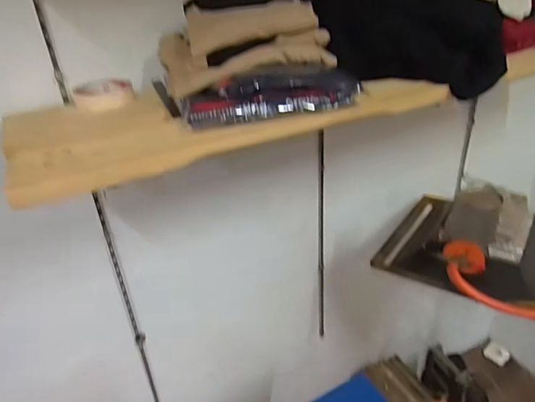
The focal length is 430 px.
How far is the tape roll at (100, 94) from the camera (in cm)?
64.7
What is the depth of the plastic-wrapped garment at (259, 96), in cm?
57.6
